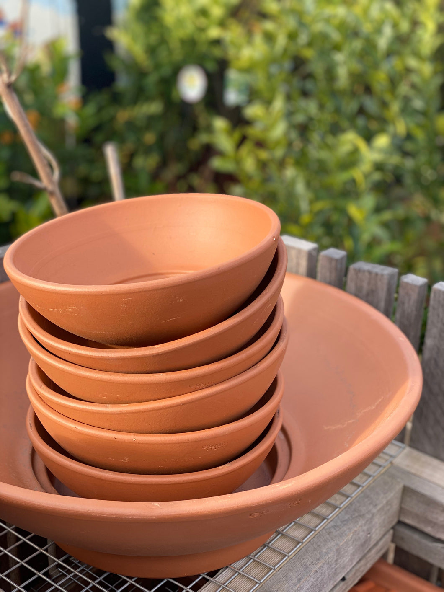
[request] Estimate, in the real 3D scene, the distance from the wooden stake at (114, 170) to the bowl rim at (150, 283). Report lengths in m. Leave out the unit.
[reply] 0.567
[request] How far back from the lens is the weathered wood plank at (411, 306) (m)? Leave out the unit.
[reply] 1.136
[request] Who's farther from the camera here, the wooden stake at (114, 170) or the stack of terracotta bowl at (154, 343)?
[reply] wooden stake
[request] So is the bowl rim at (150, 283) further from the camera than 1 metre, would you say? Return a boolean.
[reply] false
